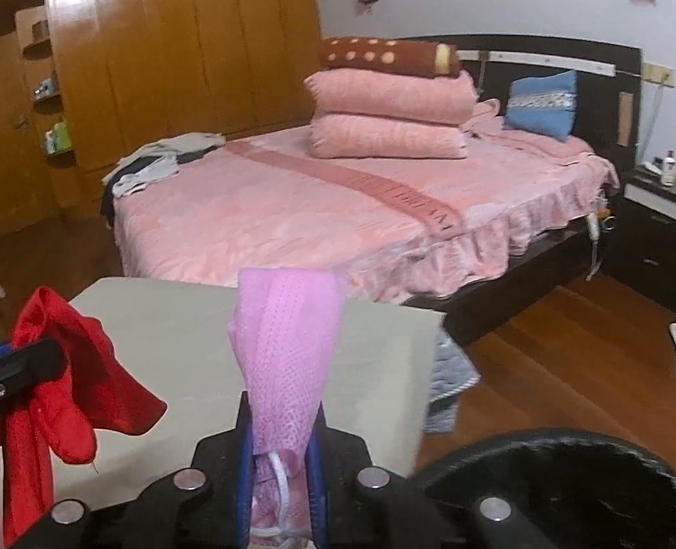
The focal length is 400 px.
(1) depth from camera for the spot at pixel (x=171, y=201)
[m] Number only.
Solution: 1.17
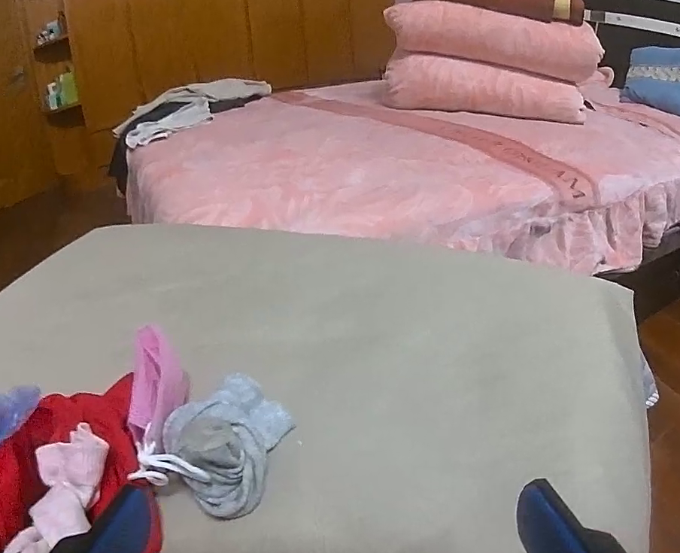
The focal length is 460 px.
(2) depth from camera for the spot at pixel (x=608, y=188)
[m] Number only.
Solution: 0.80
